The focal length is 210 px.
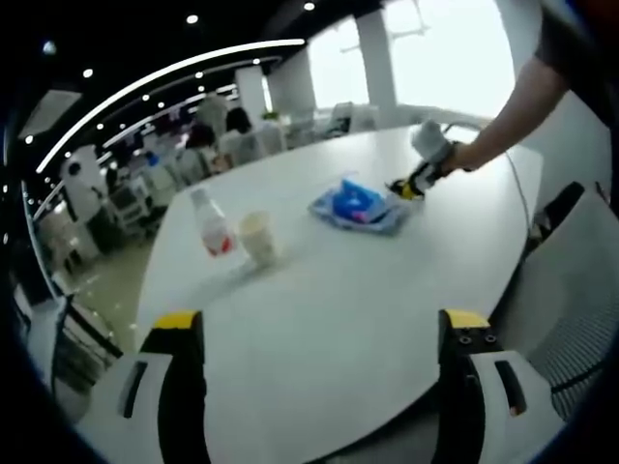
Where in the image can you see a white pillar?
(372, 53)

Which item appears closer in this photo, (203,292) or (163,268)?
(203,292)

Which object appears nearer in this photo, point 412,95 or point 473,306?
point 473,306

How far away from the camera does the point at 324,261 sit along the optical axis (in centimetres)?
34.9

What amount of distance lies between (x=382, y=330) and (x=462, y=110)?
8.558 ft

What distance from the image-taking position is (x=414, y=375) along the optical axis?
165 mm

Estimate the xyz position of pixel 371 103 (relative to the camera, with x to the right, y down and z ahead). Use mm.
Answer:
(850, -1961, 2763)

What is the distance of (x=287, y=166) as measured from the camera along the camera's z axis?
34.14 inches

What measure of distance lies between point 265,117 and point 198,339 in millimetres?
3743

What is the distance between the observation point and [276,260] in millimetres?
370

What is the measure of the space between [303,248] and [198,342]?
0.31 meters

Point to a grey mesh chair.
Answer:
[571, 310]

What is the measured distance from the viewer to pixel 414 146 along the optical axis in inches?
13.03

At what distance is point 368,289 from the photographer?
11.21 inches

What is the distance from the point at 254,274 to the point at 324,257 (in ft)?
0.42

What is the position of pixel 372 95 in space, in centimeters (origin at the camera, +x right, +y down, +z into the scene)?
(85.4, -207.2, 266.0)

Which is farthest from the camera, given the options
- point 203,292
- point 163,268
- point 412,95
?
point 412,95

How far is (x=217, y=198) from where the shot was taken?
2.304 ft

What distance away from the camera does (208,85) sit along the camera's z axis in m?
4.12
